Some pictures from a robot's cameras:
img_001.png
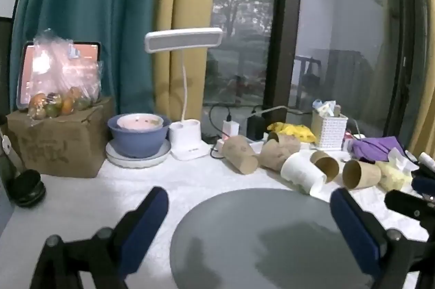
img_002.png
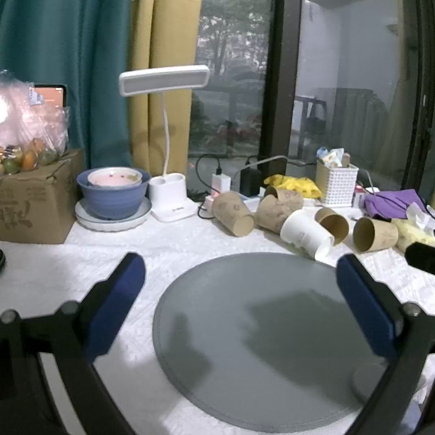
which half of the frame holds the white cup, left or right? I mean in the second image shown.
right
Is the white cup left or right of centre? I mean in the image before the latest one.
right
